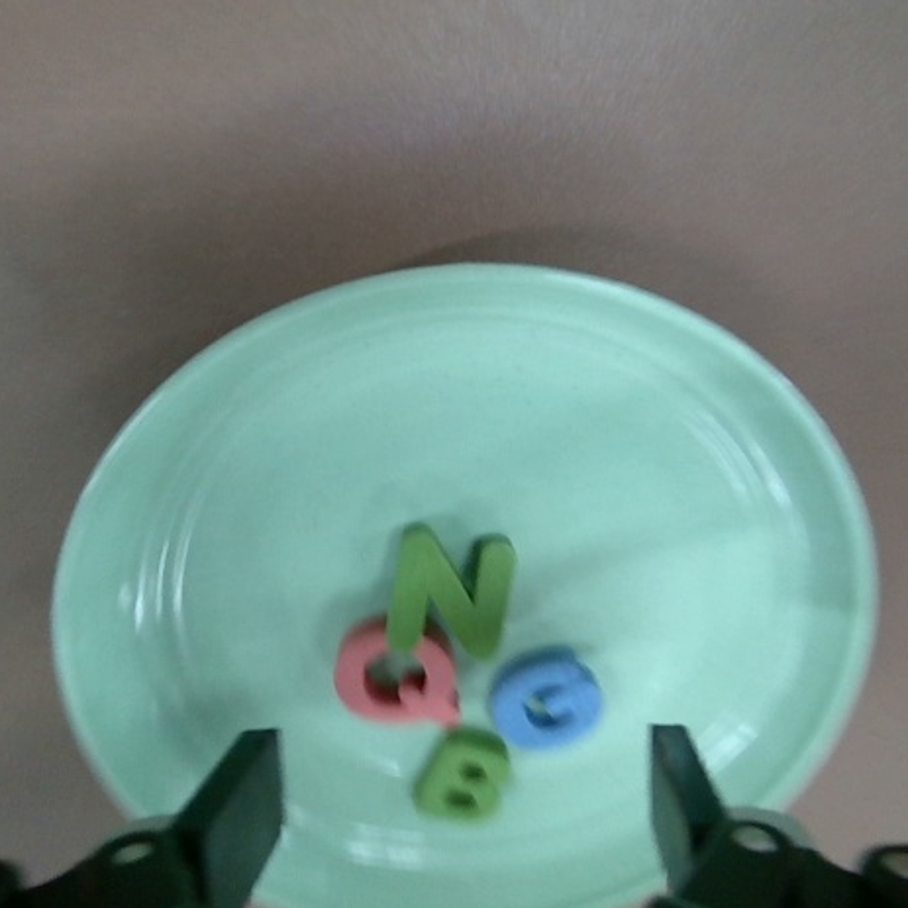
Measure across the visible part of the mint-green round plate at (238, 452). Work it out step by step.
True span ~ 19.2 cm
Edge pixels: (53, 602), (875, 602)
Span in the image = 875 - 53 = 822 px
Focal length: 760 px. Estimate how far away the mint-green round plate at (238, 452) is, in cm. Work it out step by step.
Distance = focal length * true span / span in the image = 760 * 19.2 / 822 = 17.8 cm
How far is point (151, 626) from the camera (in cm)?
19.0
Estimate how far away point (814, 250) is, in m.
0.177
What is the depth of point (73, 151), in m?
0.155
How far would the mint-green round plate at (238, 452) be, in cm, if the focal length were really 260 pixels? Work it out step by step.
Distance = focal length * true span / span in the image = 260 * 19.2 / 822 = 6.1 cm
